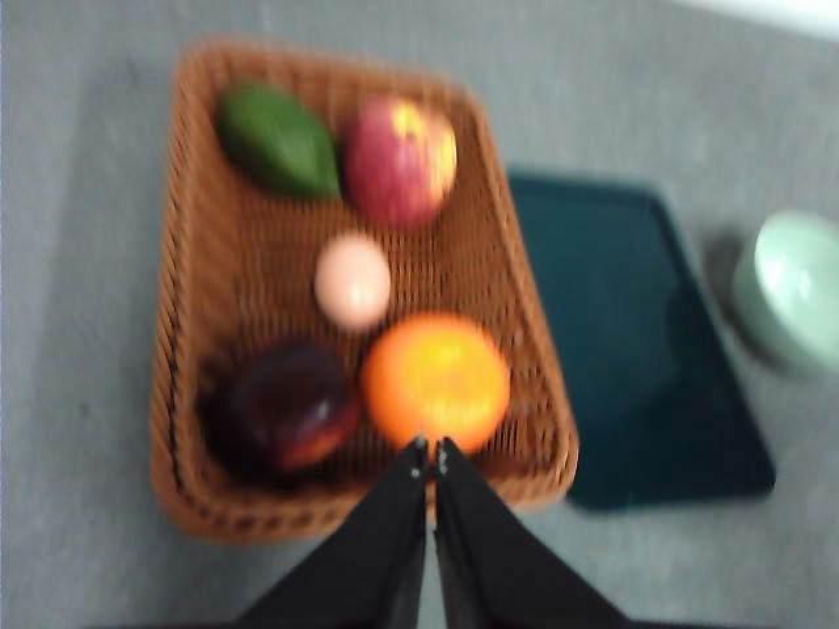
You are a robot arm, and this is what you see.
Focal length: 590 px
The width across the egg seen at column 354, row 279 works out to 0.041 meters.
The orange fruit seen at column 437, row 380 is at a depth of 0.287 meters.
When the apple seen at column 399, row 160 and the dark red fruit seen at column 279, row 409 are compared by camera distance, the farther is the apple.
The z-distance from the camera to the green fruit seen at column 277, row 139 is 0.343 meters.
